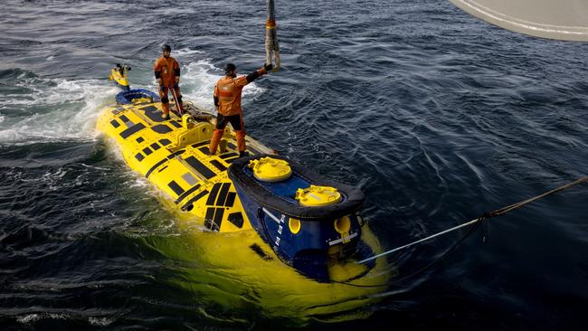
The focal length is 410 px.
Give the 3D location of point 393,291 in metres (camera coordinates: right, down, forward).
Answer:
(1.51, 1.92, 6.17)

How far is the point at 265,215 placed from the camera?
6.21 meters

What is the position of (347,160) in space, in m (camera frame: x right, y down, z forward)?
(1.39, -0.13, 10.45)

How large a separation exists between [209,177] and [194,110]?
3198 millimetres

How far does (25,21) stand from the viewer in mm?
25625

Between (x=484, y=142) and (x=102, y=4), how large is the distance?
94.4ft

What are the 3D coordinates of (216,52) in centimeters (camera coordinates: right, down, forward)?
(-374, -549, 1962)

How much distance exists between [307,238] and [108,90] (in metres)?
12.5

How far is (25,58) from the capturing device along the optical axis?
18609mm

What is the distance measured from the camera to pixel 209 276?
6422 millimetres

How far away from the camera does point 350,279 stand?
589 cm

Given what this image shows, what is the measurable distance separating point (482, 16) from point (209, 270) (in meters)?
5.68

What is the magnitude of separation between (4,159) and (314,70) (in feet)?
36.9

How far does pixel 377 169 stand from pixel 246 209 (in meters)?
4.41

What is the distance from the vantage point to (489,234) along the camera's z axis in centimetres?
770

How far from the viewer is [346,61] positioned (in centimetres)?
1778

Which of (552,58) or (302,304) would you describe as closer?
(302,304)

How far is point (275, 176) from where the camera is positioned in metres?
6.50

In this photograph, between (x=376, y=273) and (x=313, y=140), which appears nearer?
(x=376, y=273)

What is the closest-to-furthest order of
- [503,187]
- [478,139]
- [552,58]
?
[503,187] < [478,139] < [552,58]

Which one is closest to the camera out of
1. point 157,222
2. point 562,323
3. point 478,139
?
point 562,323

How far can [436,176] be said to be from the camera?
9.66 m

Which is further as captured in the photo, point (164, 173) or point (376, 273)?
point (164, 173)
